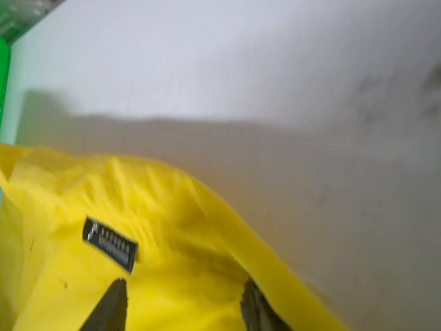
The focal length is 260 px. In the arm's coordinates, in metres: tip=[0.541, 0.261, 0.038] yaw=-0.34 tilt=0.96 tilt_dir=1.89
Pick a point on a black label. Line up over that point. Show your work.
Black label: pixel (109, 243)
Where the gripper would land: (219, 279)
Gap right in the image ≈ -0.070 m
Gap up in the image ≈ 0.009 m
Image right, in the arm's axes = (cos(yaw), sin(yaw)) = (cos(-0.34), sin(-0.34)) = (0.943, -0.333)
Image up, in the arm's axes = (-sin(yaw), cos(yaw)) = (0.333, 0.943)
Move = gap right · image right + gap up · image up = -0.070 · (0.943, -0.333) + 0.009 · (0.333, 0.943) = (-0.063, 0.032) m
New position = tip + move = (0.541, 0.261) + (-0.063, 0.032) = (0.478, 0.293) m
Length of the move = √((-0.063)² + 0.032²) = 0.071 m
Already lined up (within 0.02 m)? 0.071 ≥ 0.02, so no
